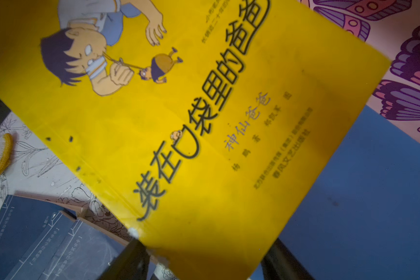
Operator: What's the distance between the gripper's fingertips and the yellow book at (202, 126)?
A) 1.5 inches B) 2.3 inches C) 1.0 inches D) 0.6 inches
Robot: B) 2.3 inches
